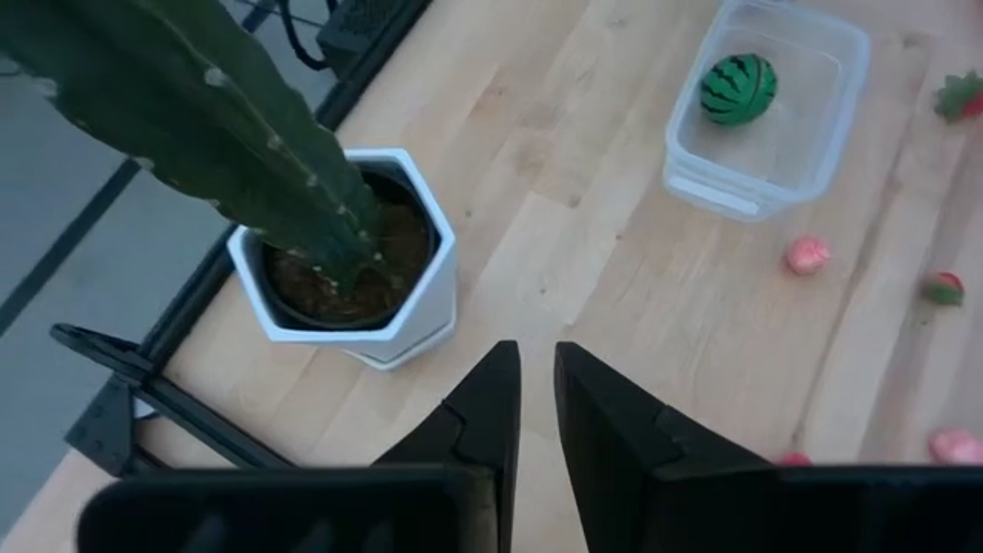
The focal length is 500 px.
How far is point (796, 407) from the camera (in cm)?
38.8
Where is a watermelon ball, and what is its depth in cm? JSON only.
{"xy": [739, 86], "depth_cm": 43.4}
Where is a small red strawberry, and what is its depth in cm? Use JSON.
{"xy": [943, 291], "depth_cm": 39.1}
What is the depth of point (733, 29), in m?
0.466
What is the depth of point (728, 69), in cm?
43.6
